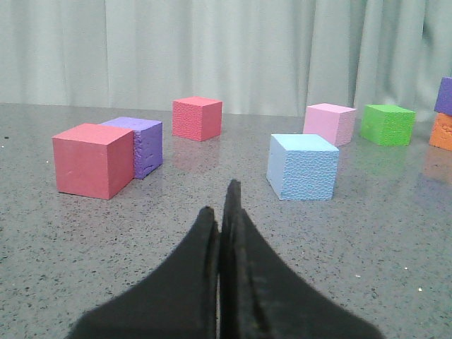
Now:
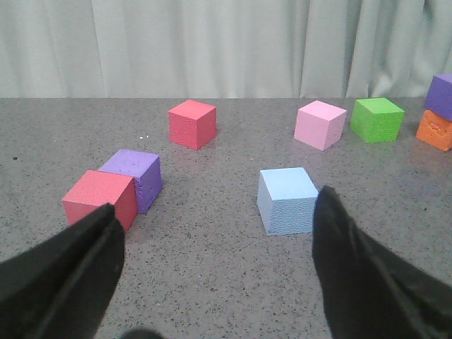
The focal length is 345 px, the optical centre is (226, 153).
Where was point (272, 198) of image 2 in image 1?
[287, 149]
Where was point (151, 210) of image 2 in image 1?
[149, 177]
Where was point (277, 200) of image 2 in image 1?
[291, 151]
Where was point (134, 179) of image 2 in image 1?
[134, 133]
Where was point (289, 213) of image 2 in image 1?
[305, 170]
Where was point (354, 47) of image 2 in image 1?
[358, 66]
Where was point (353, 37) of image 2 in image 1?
[357, 57]
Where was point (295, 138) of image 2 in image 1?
hidden
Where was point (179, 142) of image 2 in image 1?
[182, 134]
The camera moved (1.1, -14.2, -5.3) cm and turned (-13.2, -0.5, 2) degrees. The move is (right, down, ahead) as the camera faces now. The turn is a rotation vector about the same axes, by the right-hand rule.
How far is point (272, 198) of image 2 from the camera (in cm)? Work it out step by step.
Same point in image 1: (287, 149)
Lens distortion: small
With the camera's turn undone = (287, 149) rotated by (13.2, 0.5, -2) degrees = (290, 66)
Disparity in y = 66 - 198 = -132 px
Pixels from centre = 66 - 153 = -87 px
Depth = (focal length · move down - pixels from centre · move ahead) / disparity = (345 · (-14.2) - (-87) · (-5.3)) / (-132) = (-4899 - 461.1) / (-132) = -5360.1 / (-132) = 40.6 cm
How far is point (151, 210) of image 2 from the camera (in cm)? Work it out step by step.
Same point in image 1: (149, 177)
Lens distortion: small
With the camera's turn undone = (149, 177) rotated by (13.2, 0.5, -2) degrees = (151, 100)
Disparity in y = 100 - 210 = -110 px
Pixels from centre = 100 - 153 = -53 px
Depth = (focal length · move down - pixels from centre · move ahead) / disparity = (345 · (-14.2) - (-53) · (-5.3)) / (-110) = (-4899 - 280.9) / (-110) = -5179.9 / (-110) = 47.1 cm
